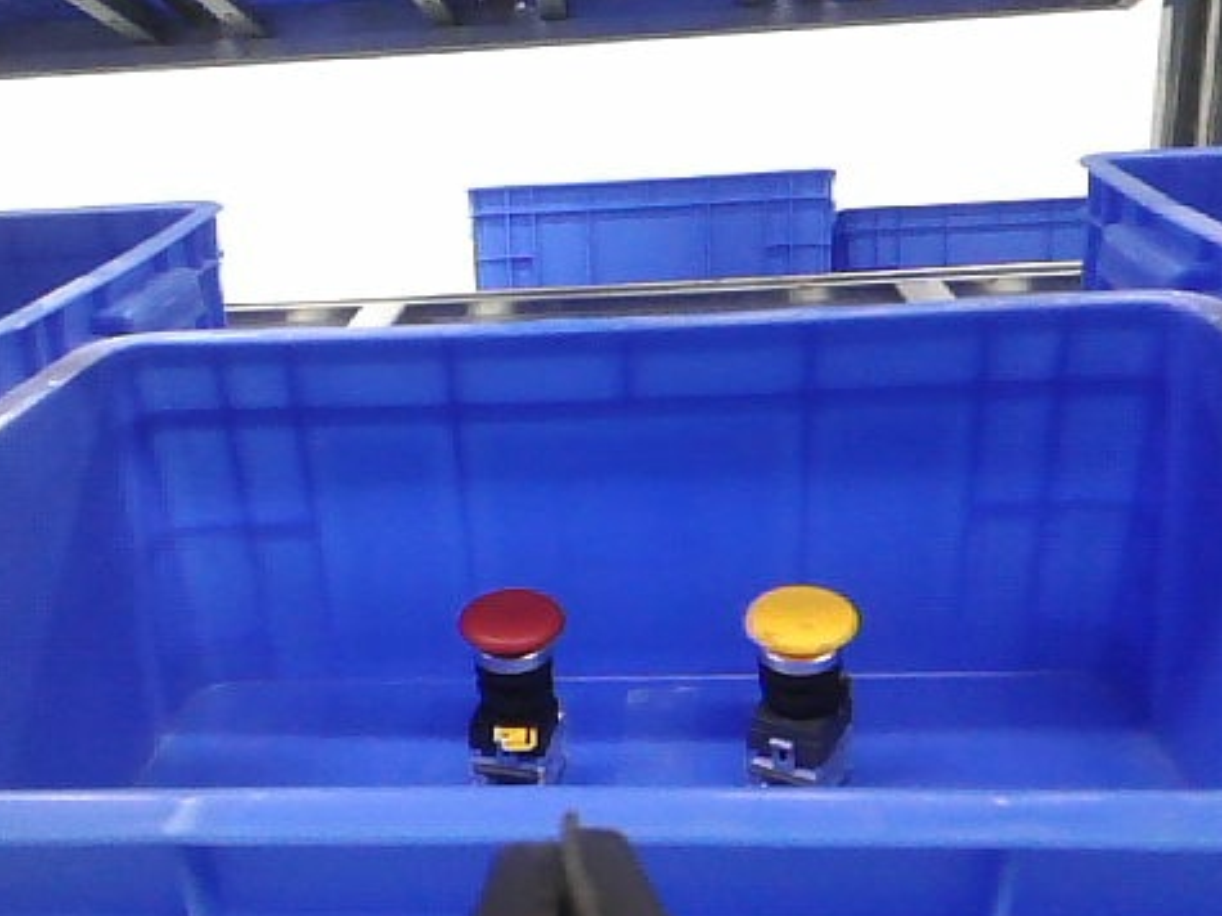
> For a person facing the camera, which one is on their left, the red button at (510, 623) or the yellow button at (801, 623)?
the yellow button
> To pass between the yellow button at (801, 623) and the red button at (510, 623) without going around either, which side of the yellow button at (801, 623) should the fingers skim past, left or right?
left
